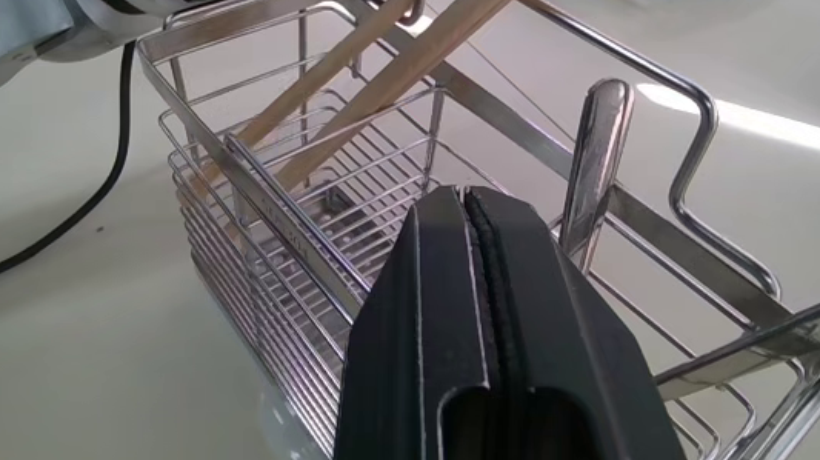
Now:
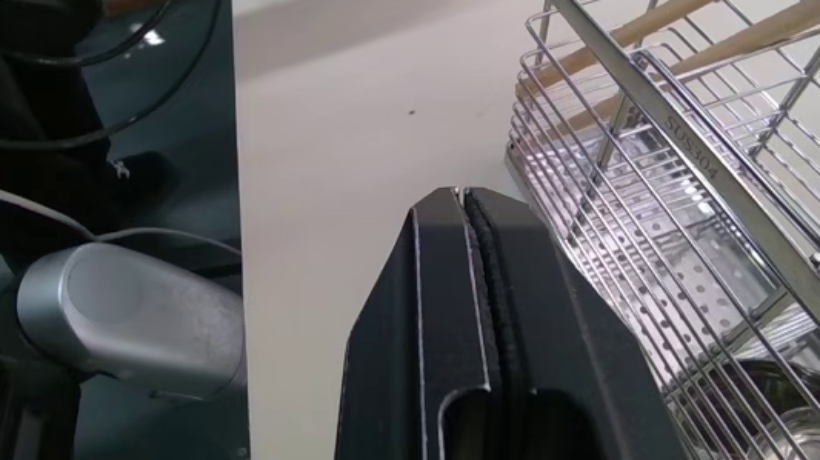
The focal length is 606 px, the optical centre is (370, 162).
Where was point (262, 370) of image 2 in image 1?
out of view
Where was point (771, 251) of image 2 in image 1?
hidden
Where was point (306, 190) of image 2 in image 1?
out of view
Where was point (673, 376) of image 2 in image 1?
out of view
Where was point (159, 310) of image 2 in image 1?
out of view
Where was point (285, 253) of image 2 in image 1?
out of view
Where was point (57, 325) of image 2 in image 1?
out of view
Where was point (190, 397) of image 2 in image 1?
out of view
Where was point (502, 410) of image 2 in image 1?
on the gripper
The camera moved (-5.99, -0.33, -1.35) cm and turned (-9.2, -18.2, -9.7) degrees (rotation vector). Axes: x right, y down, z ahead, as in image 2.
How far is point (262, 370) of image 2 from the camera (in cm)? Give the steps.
In image 1: out of view, so can't triangulate
Estimated depth: about 27.7 cm
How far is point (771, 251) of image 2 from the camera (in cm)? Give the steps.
In image 1: hidden, so can't triangulate
Estimated depth: about 15.0 cm
